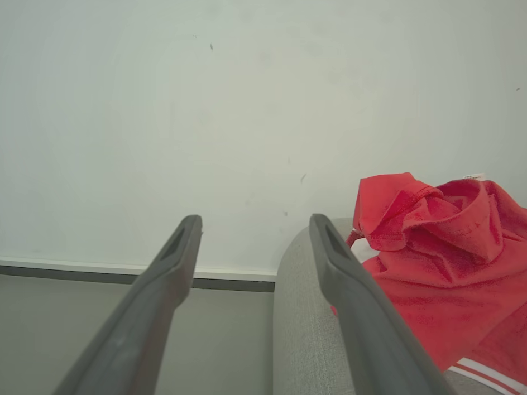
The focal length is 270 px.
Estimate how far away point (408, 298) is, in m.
0.223
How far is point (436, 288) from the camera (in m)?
0.214
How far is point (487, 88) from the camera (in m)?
0.466
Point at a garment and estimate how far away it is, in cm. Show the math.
Position in the image: (461, 268)
Edges: (460, 373), (478, 181)
Apparent span = √((478 − 460)² + (373 − 181)²) = 193 px
True span ≈ 16.6 cm
Depth = focal length × true span ÷ apparent span = 270 × 16.6 ÷ 193 = 23.2 cm
